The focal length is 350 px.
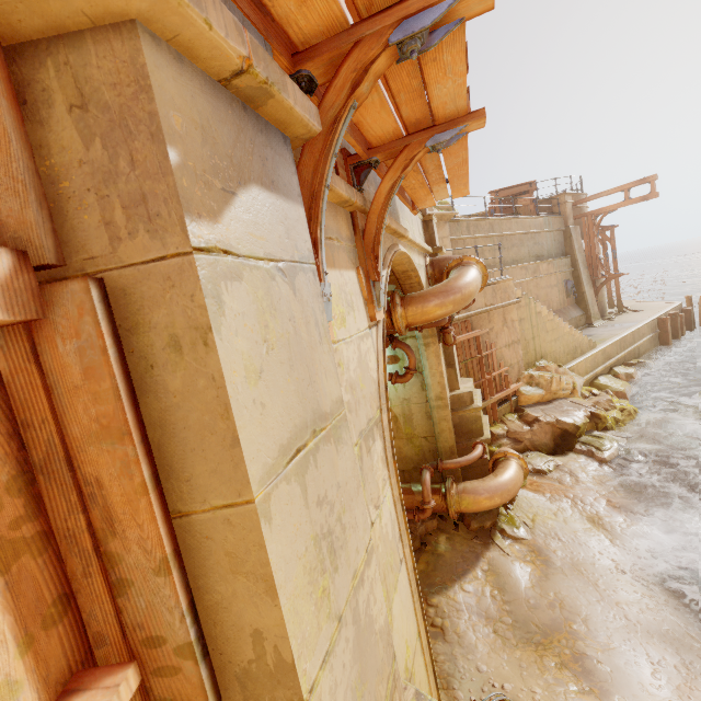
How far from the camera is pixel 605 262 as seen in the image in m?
21.4

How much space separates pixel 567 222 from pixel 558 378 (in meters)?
11.7

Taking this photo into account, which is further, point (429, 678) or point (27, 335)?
point (429, 678)

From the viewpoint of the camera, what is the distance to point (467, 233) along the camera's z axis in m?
13.7

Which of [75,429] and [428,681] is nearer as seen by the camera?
[75,429]

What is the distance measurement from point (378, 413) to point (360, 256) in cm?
119

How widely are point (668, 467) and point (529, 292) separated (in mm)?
9269

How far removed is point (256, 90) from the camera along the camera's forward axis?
3.45 ft

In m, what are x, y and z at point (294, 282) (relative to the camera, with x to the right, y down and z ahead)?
(-0.20, -0.24, 1.24)

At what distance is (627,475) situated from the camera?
823cm

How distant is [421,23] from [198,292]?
4.44ft

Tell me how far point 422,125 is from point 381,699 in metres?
3.12

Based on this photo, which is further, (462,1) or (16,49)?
(462,1)

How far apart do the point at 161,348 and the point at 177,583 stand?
54 centimetres

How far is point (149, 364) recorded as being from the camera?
84cm

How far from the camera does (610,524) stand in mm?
6707

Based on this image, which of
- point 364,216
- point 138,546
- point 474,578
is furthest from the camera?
point 474,578

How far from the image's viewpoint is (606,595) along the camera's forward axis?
17.1ft

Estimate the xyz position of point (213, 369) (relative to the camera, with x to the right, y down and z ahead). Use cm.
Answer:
(-33, 5, 84)

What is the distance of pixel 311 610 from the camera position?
3.45ft

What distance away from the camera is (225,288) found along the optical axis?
0.89 m

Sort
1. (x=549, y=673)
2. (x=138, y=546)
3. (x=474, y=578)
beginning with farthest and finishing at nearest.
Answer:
(x=474, y=578) → (x=549, y=673) → (x=138, y=546)

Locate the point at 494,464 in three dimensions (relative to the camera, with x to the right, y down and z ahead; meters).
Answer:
(2.87, 2.28, 6.99)
